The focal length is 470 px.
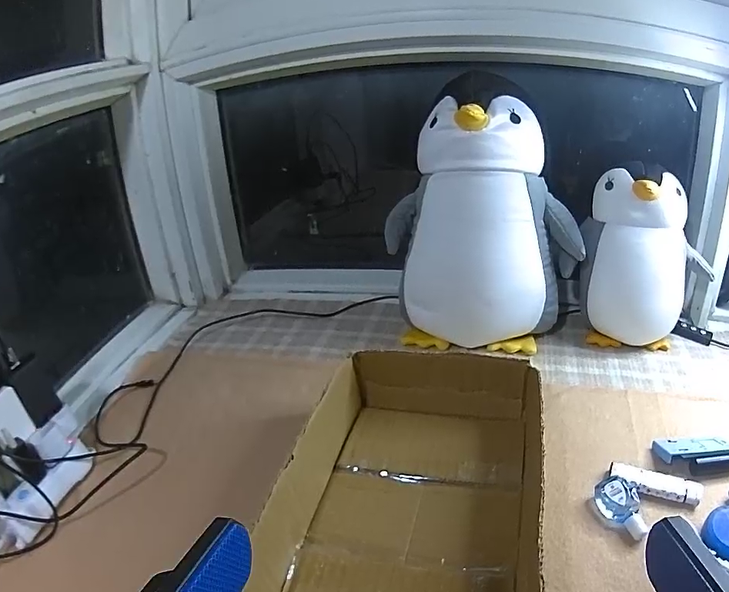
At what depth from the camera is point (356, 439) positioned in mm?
398

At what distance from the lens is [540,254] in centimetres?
47.5

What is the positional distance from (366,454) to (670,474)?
0.860ft

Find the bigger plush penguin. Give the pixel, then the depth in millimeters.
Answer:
(478,219), 461 millimeters

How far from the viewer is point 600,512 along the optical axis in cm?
29.2

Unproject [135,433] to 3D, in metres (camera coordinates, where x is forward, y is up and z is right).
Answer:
(0.451, -0.133, -0.250)

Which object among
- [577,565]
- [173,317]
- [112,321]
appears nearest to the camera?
[577,565]

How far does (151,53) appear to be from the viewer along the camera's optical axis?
0.54m

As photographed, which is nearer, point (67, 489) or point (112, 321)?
point (67, 489)

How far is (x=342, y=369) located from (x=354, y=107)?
0.36 m

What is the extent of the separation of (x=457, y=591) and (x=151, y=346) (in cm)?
51.3

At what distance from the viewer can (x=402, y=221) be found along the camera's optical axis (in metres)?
0.54

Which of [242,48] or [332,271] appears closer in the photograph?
[242,48]

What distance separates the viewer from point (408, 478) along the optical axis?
352mm

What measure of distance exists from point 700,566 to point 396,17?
54.0cm

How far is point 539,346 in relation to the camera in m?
0.51

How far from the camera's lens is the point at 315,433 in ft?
1.15

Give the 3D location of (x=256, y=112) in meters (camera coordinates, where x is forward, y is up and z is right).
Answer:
(0.624, 0.262, -0.158)
